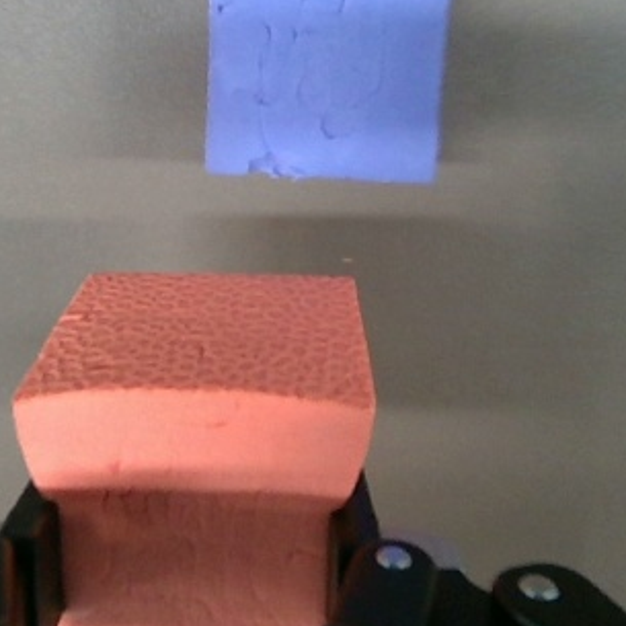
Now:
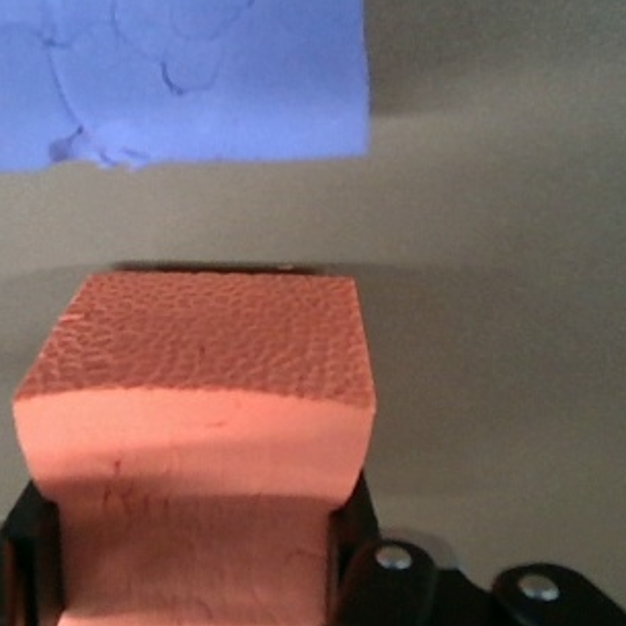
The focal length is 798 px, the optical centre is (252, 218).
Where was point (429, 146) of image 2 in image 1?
[460, 184]
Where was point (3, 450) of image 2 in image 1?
hidden
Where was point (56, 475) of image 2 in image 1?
moved
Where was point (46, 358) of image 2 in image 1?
moved
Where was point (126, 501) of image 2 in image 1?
moved
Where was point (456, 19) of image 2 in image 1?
[485, 102]
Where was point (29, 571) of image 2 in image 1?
on the gripper
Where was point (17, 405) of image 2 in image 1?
moved
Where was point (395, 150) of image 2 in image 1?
[436, 185]
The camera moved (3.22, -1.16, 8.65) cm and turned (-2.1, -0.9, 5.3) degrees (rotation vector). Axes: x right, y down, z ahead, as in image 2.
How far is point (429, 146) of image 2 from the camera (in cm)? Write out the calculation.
Match in image 1: (460, 184)
Lens distortion: small
Corrected for the turn = (460, 184) rotated by (2.1, 0.9, -5.3) degrees = (469, 135)
Parallax in x = 469 - 429 = 40 px
Pixels from centre = 469 - 252 = 217 px
Depth = (focal length · move right - pixels from centre · move ahead) / parallax = (798 · 3.22 - 217 · 8.65) / 40 = (2569.56 - 1877.05) / 40 = 692.51 / 40 = 17.3 cm
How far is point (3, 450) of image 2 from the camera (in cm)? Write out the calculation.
Match in image 1: hidden, so can't triangulate
Estimated depth ≈ 20.8 cm
